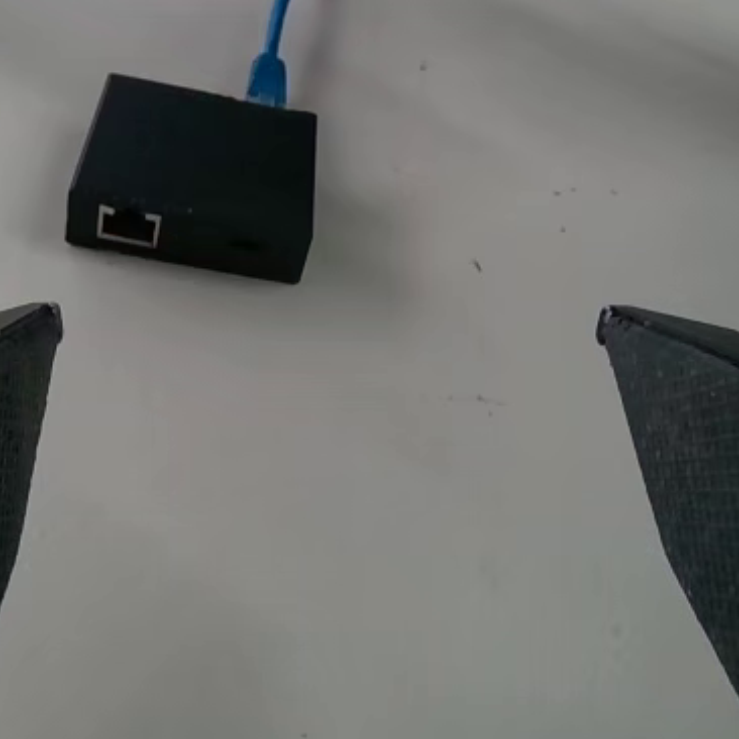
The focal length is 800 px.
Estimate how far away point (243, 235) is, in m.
0.179
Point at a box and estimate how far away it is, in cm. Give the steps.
Location: (194, 176)
Endpoints: (81, 157), (313, 200)
Size in pixels = sqrt((313 - 81)^2 + (200 - 157)^2) = 236 px
Actual size ≈ 5.4 cm
Depth = focal length * actual size / size in pixels = 800 * 5.4 / 236 = 18.3 cm
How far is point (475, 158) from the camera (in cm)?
23.5
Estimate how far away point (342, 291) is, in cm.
19.2
